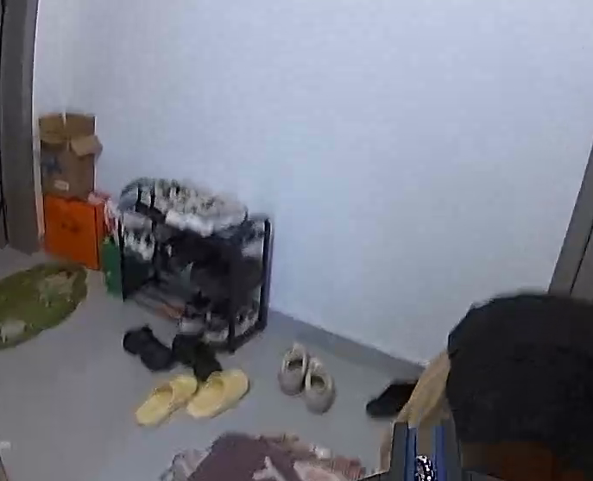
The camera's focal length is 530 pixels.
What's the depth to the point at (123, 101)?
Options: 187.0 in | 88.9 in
88.9 in
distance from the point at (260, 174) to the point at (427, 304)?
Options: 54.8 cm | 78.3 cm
78.3 cm
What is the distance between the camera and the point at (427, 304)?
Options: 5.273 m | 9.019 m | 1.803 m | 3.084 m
1.803 m
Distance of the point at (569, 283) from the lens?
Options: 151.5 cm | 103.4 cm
151.5 cm
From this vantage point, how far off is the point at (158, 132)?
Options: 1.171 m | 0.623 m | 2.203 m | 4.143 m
2.203 m
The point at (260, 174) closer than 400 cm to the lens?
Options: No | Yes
Yes
